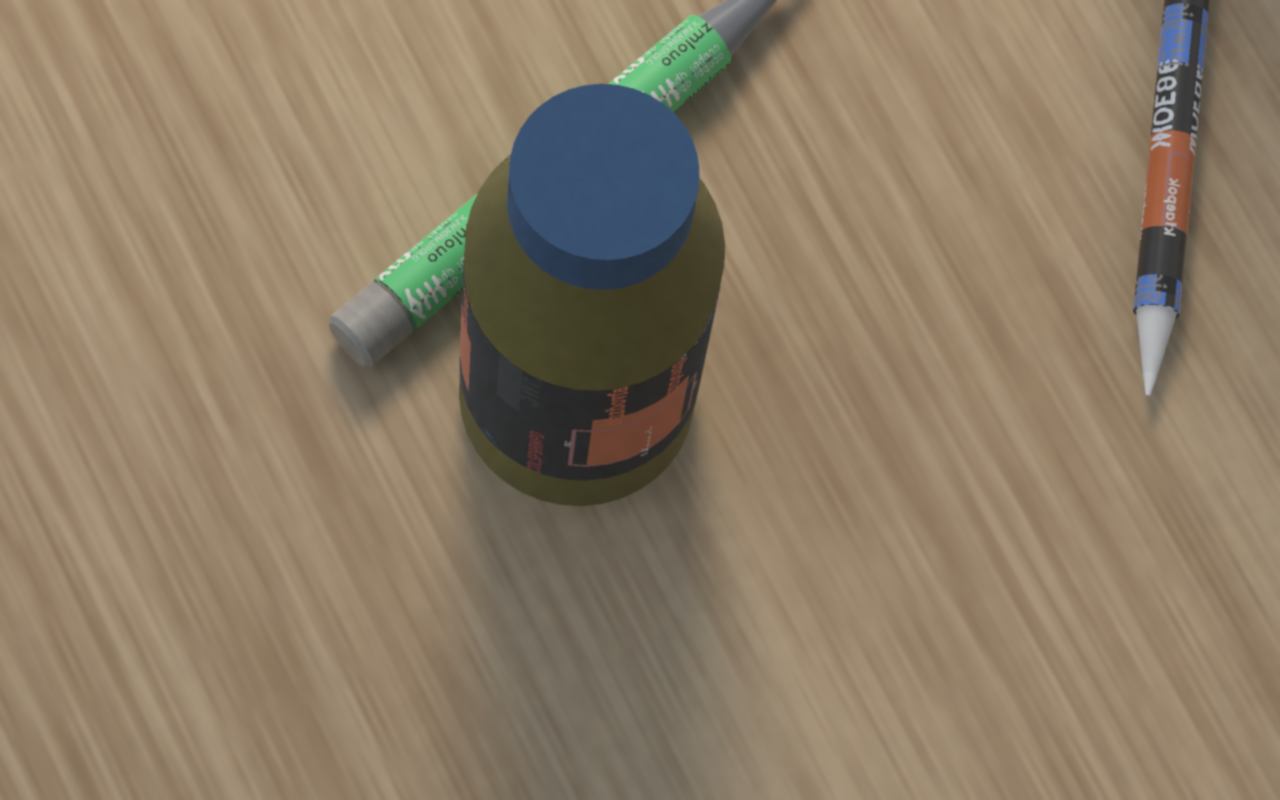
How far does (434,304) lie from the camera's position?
0.706 metres

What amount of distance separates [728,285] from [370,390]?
0.069 m

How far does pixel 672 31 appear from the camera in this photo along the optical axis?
0.726 meters

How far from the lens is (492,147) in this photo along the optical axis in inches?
28.57

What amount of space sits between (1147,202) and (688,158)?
0.458 feet

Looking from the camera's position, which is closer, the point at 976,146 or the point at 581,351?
the point at 581,351

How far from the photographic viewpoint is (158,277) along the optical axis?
713 mm

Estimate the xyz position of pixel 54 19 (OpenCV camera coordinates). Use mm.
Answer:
(-110, -71, 729)

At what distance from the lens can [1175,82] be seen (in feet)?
2.391

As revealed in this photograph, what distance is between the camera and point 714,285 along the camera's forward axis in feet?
2.097

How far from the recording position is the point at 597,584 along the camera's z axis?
699mm

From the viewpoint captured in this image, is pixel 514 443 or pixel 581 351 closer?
pixel 581 351

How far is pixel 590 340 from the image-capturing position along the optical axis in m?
0.630

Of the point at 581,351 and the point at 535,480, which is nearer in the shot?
the point at 581,351

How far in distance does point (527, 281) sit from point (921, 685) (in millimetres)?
120

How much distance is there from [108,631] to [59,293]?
6.5 centimetres

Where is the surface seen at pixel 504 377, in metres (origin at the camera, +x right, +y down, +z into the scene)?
(-0.023, -0.004, 0.654)
